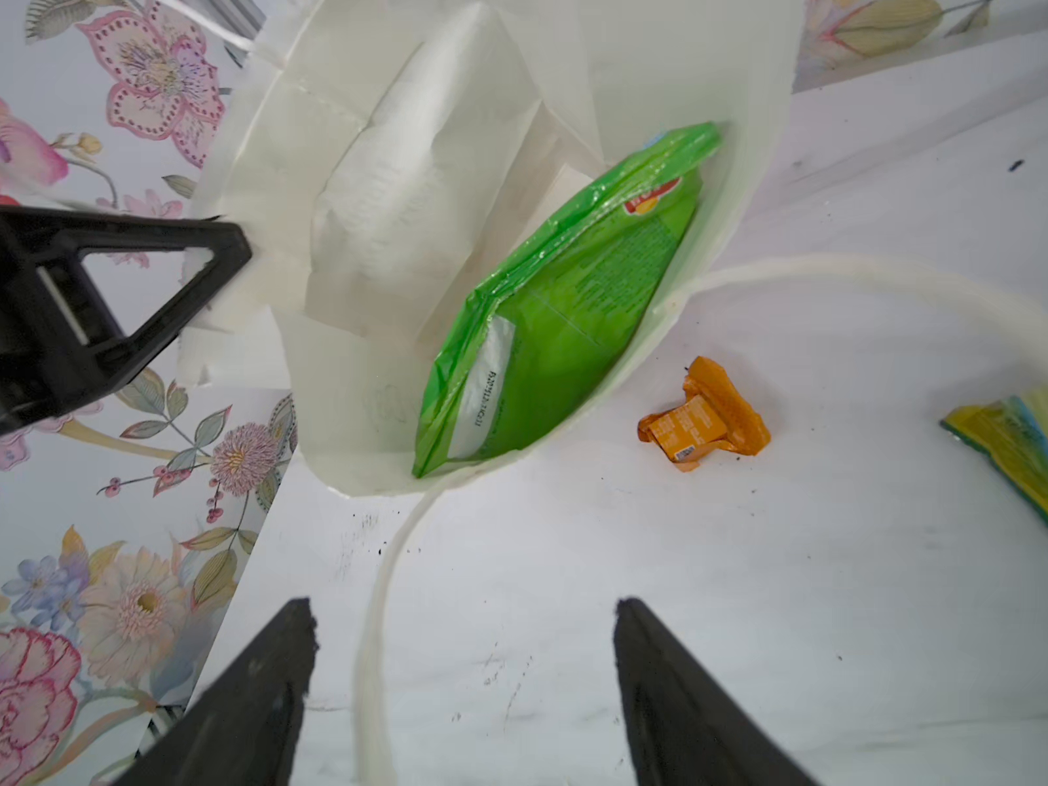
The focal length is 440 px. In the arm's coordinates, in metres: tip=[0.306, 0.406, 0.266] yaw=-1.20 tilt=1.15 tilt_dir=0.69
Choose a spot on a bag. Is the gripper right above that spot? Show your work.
Bag: pixel (420, 124)
Spot straight below the gripper: (692, 669)
Error right in the picture ≈ -0.024 m
Error up in the picture ≈ 0.204 m
Picture right, in the arm's axes = (cos(yaw), sin(yaw)) = (cos(-1.20), sin(-1.20)) = (0.362, -0.932)
Picture up, in the arm's axes = (-sin(yaw), cos(yaw)) = (0.932, 0.362)
Move = error right × picture right + error up × picture up = -0.024 × (0.362, -0.932) + 0.204 × (0.932, 0.362) = (0.181, 0.096) m
Goal = tip + move = (0.306, 0.406) + (0.181, 0.096) = (0.487, 0.502) m
Length of the move = √(0.181² + 0.096²) = 0.205 m
Lined up (within 0.02 m)? 0.205 ≥ 0.02, so no
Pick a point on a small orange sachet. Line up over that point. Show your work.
Small orange sachet: pixel (713, 421)
Spot straight below the gripper: (692, 669)
Error right in the picture ≈ 0.051 m
Error up in the picture ≈ 0.132 m
Picture right, in the arm's axes = (cos(yaw), sin(yaw)) = (cos(-1.20), sin(-1.20)) = (0.362, -0.932)
Picture up, in the arm's axes = (-sin(yaw), cos(yaw)) = (0.932, 0.362)
Move = error right × picture right + error up × picture up = 0.051 × (0.362, -0.932) + 0.132 × (0.932, 0.362) = (0.141, 0.000) m
Goal = tip + move = (0.306, 0.406) + (0.141, 0.000) = (0.447, 0.406) m
Length of the move = √(0.141² + 0.000²) = 0.141 m
Lined up already (within 0.02 m)? 0.141 ≥ 0.02, so no
